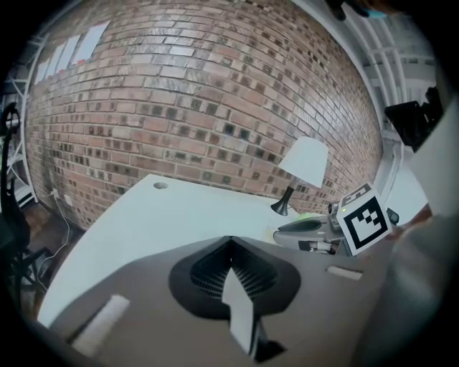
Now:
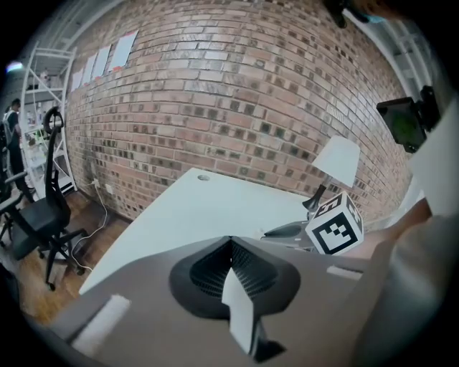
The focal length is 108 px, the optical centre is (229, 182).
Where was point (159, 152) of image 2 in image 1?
[114, 157]
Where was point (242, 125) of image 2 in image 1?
[203, 125]
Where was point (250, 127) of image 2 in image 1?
[213, 128]
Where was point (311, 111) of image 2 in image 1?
[278, 112]
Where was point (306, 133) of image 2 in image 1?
[272, 135]
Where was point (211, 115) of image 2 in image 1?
[169, 115]
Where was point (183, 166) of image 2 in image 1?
[140, 173]
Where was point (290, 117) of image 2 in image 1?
[256, 118]
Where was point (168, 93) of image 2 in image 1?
[126, 90]
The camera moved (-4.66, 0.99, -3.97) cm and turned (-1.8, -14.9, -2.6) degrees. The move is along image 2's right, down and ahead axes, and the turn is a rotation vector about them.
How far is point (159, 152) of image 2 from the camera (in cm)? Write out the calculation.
In image 1: (114, 157)
Lens distortion: too large to triangulate
Estimated depth: about 53.8 cm
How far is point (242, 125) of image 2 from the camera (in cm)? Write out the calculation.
In image 1: (203, 125)
Lens distortion: too large to triangulate
Estimated depth: about 47.0 cm
